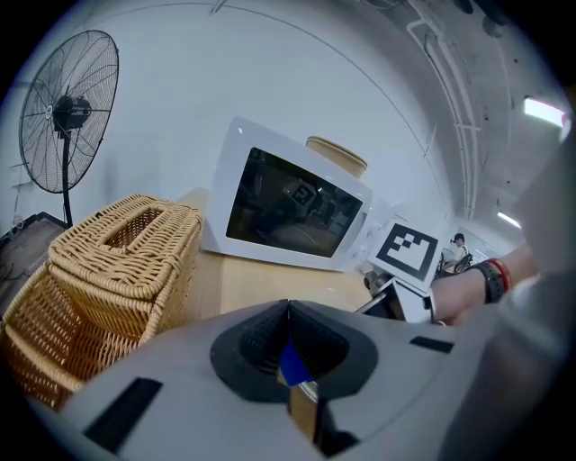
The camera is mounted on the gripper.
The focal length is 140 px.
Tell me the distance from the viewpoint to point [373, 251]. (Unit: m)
0.125 m, roughly.
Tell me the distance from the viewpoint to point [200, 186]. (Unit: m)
0.797 m, roughly.
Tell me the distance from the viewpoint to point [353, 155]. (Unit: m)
0.280 m, roughly.
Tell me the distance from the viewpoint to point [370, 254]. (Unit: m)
0.126 m, roughly.
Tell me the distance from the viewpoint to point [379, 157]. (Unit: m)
1.060 m, roughly.
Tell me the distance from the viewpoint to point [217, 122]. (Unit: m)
0.659 m, roughly.
